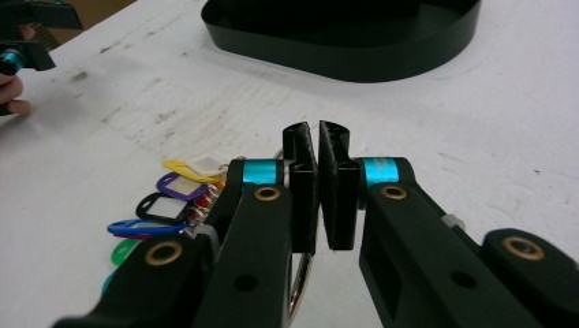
the surface at (372, 125) to the surface at (477, 78) dist: 8.2 cm.
the surface at (51, 293) range from camera: 17.9 cm.
viewer distance to the surface at (216, 74): 29.9 cm.
greater camera distance (the surface at (372, 125), the surface at (23, 55)): The surface at (23, 55).
line length the surface at (368, 208) to the surface at (451, 138): 13.0 cm.
